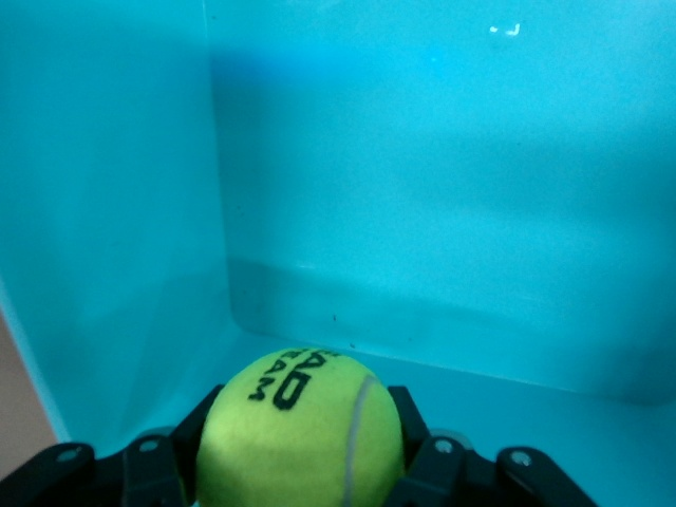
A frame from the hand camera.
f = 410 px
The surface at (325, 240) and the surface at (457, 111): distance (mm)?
80 mm
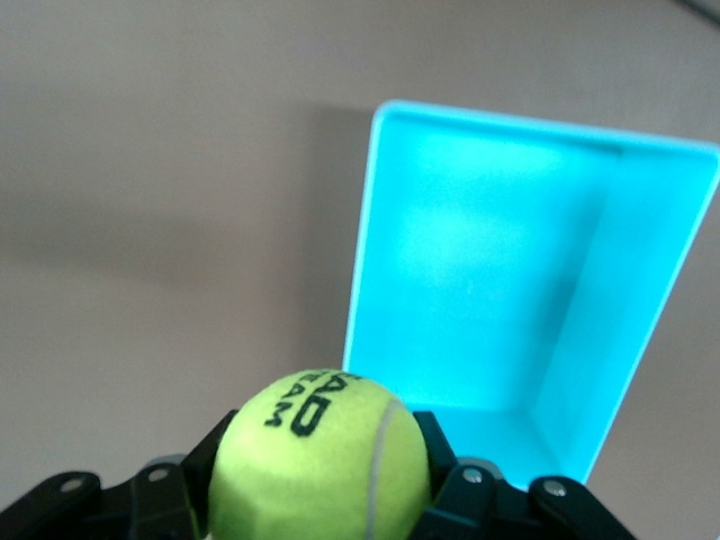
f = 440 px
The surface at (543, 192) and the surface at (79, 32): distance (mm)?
408 mm
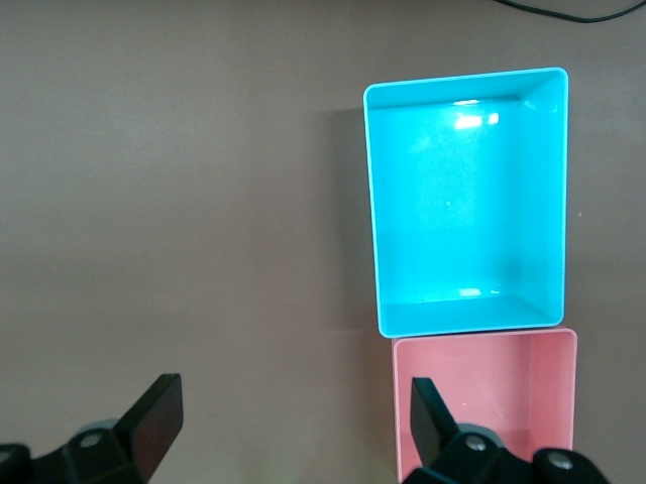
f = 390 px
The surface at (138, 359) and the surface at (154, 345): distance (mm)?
38 mm
